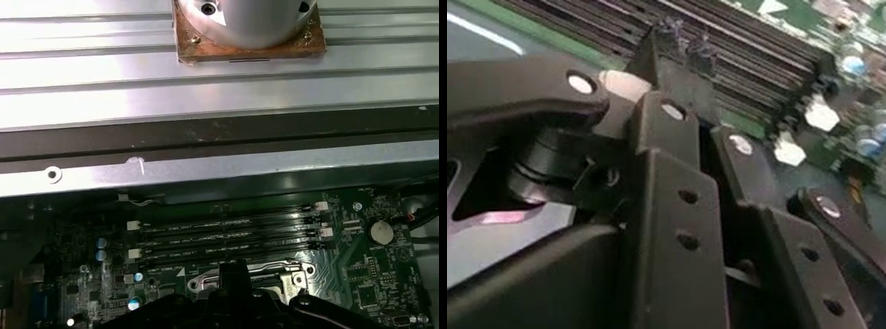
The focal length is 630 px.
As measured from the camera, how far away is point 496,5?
0.21 m

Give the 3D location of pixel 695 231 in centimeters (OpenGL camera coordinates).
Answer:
(0.4, -0.9, -8.6)

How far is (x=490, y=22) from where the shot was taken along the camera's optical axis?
21.8cm

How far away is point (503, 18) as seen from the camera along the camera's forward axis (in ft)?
0.71

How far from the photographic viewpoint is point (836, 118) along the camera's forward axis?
0.690ft

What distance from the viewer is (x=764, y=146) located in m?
0.24

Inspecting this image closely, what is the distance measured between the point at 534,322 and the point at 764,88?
16.9cm

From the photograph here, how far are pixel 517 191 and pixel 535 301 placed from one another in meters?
0.04

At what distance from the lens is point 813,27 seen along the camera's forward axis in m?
0.21

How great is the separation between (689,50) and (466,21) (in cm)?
10.1

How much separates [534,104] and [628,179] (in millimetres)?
19

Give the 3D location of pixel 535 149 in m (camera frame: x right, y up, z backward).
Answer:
(-0.023, 0.003, -0.106)

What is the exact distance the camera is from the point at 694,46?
0.513 ft

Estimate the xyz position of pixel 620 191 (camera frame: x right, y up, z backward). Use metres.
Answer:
(-0.008, -0.005, -0.106)

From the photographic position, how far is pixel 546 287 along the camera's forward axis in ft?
0.24

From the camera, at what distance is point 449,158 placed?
90 mm

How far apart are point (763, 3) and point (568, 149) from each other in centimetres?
11.8

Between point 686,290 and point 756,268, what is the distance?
2.5 cm
